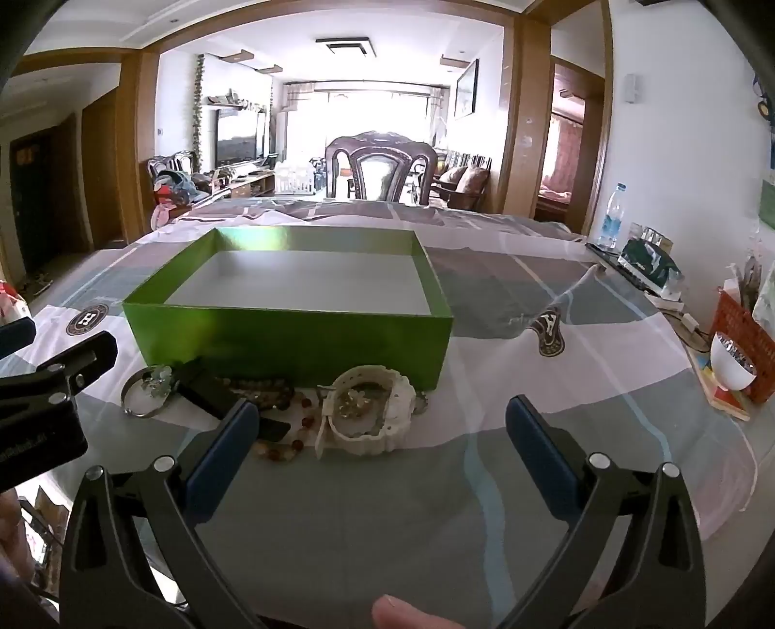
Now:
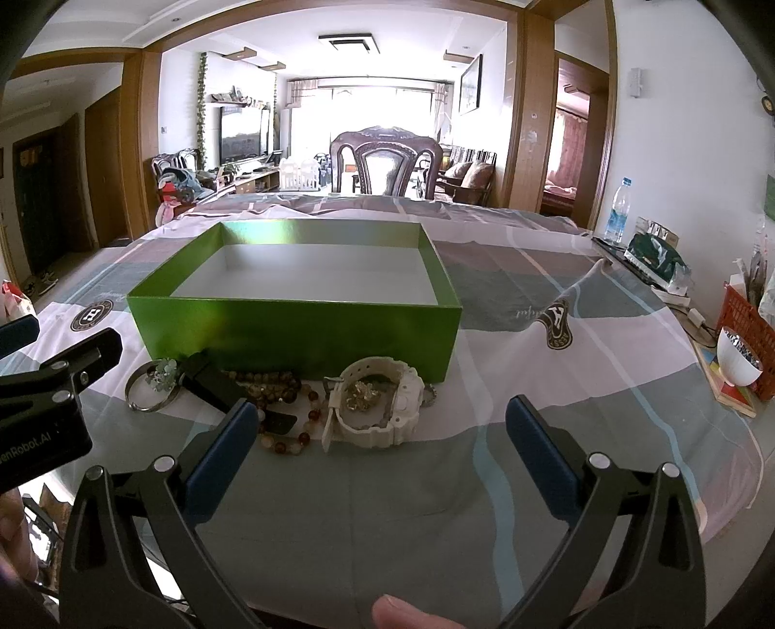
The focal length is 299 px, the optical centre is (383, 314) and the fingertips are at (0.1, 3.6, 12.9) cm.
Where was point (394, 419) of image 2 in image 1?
[386, 427]
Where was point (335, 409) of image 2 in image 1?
[328, 416]
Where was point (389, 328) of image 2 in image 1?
[381, 337]
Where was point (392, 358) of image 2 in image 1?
[384, 366]
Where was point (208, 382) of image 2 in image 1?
[202, 389]
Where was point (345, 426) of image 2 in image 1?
[337, 433]
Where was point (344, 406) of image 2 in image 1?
[337, 414]
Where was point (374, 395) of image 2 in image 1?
[366, 403]
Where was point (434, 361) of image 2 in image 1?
[425, 369]
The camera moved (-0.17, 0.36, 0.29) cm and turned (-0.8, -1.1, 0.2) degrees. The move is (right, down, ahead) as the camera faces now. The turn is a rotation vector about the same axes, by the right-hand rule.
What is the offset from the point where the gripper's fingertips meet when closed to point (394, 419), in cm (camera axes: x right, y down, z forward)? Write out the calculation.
Match in image 1: (386, 427)
Lens distortion: small
Corrected for the turn = (386, 427) rotated by (0.8, 1.1, -0.2) degrees = (392, 422)
Disparity in y = 422 − 419 = 3 px, too small to triangulate
Estimated depth ≈ 17.9 cm
Right of the camera ≈ 0.7 cm
Down from the camera ≈ 6.6 cm
Offset = (right, down, depth) − fingertips = (0.7, 6.6, 17.9) − (0.1, 3.6, 12.9) = (0.6, 3.0, 5.0) cm
Would closing now pinch that exact spot? no
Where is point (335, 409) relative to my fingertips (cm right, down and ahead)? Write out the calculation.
Match in image 1: (328, 416)
Lens distortion: small
Corrected for the turn = (328, 416) rotated by (0.8, 1.1, -0.2) degrees = (335, 411)
Disparity in y = 411 − 409 = 2 px, too small to triangulate
Estimated depth ≈ 18.4 cm
Right of the camera ≈ -3.1 cm
Down from the camera ≈ 6.1 cm
Offset = (right, down, depth) − fingertips = (-3.1, 6.1, 18.4) − (0.1, 3.6, 12.9) = (-3.2, 2.5, 5.5) cm
Would closing now pinch that exact spot? no
